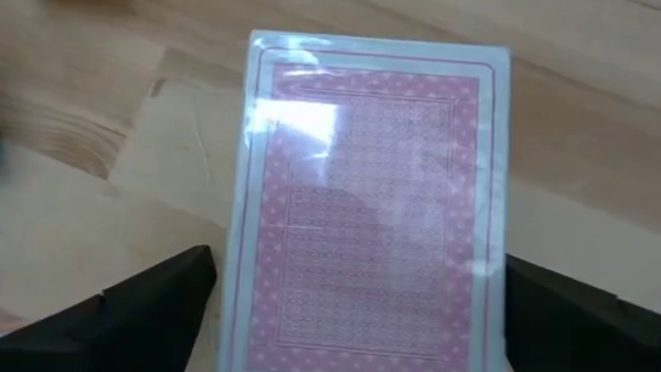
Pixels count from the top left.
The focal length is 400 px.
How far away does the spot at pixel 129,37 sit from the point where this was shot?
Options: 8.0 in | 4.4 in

4.4 in

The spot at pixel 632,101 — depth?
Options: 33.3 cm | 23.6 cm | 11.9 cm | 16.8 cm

11.9 cm

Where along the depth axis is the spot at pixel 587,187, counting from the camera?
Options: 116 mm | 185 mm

116 mm

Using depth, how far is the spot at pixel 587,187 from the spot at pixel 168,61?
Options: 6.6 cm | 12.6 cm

12.6 cm

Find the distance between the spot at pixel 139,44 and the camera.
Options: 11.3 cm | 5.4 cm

11.3 cm

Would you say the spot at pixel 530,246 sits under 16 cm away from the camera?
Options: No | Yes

Yes

